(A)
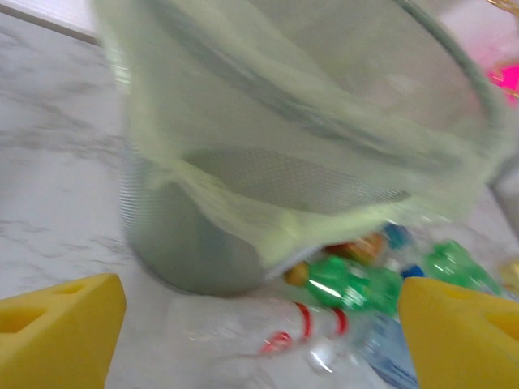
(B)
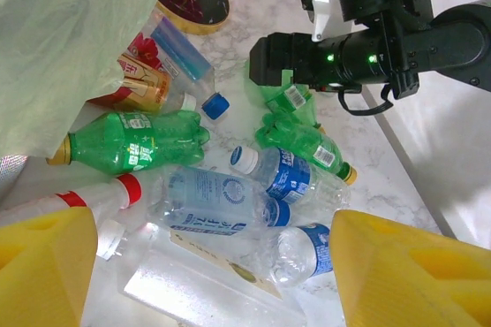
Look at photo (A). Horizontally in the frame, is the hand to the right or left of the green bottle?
left
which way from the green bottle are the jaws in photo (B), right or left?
right
